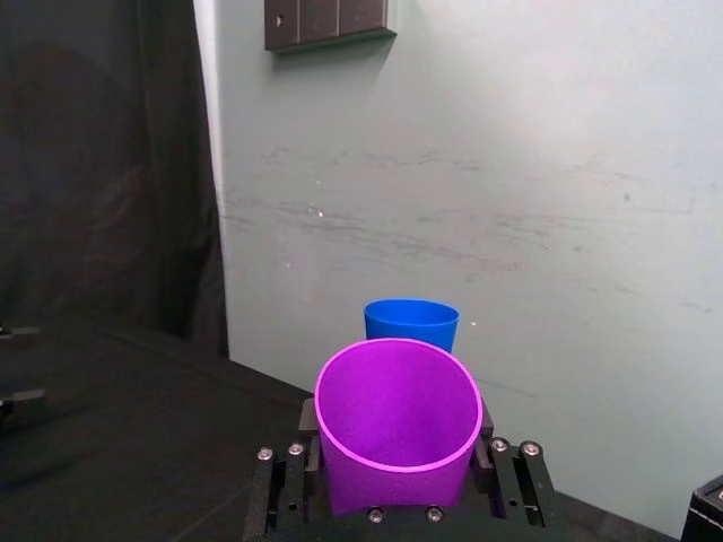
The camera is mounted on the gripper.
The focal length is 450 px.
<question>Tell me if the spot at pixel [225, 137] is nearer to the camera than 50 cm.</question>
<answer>no</answer>
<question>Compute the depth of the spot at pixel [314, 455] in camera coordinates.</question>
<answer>13.9 cm</answer>
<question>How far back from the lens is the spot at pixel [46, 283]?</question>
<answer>77.0 cm</answer>
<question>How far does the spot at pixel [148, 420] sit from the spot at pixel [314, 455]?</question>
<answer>40.4 cm</answer>
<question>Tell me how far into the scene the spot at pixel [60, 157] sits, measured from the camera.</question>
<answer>75.1 cm</answer>
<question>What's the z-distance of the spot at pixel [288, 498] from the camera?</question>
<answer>12.3 cm</answer>
